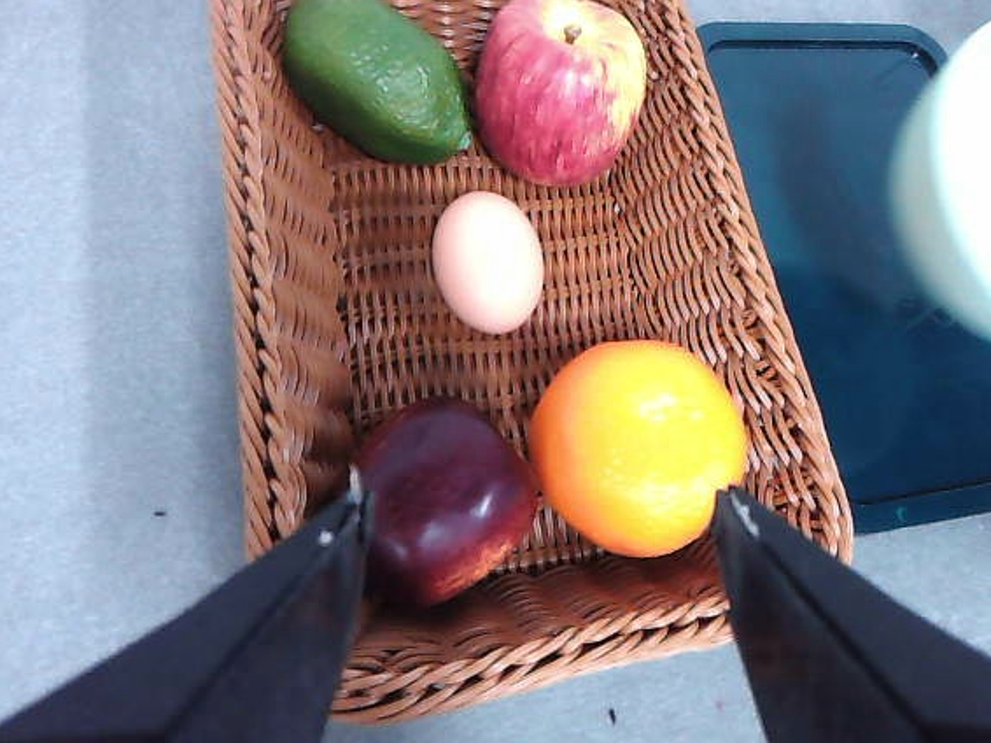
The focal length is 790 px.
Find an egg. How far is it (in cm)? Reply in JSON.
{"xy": [487, 260], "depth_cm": 30.1}
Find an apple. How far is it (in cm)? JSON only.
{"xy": [561, 63], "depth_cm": 30.4}
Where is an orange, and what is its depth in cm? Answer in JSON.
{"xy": [636, 428], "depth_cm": 26.7}
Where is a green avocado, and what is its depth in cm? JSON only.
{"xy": [372, 72], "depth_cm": 30.8}
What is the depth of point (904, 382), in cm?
38.0
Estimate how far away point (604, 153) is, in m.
0.33
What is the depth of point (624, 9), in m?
0.37
